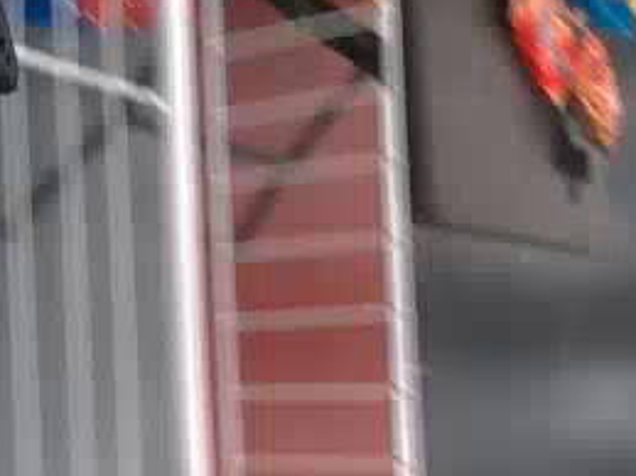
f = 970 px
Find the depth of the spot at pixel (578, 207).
1.49m
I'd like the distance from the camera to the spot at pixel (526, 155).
1.30m
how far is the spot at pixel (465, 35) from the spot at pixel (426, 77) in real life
0.14m
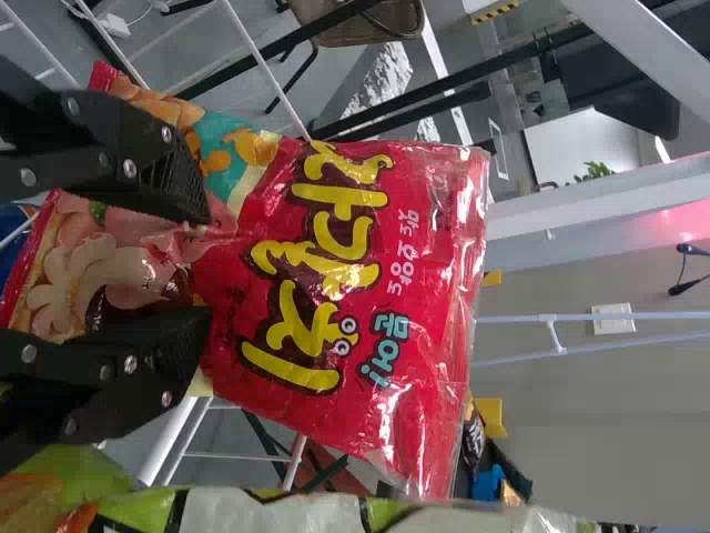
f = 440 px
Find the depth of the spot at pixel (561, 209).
0.24m
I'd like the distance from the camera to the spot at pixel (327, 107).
2.42m
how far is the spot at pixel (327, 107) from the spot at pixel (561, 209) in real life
2.35m
